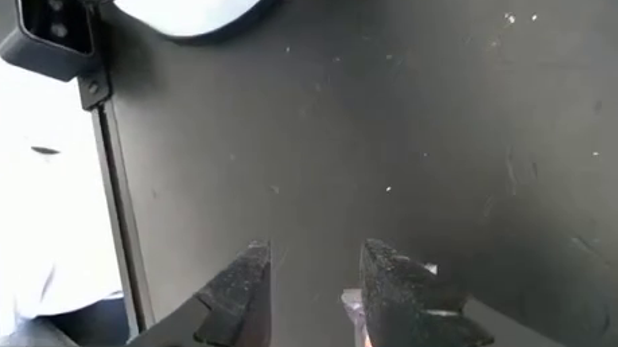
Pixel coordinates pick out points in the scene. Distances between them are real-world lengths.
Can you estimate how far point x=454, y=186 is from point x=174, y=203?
13.9 cm
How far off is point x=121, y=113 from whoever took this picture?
25.1 cm
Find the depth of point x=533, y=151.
16.2 cm
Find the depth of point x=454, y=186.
17.2 cm
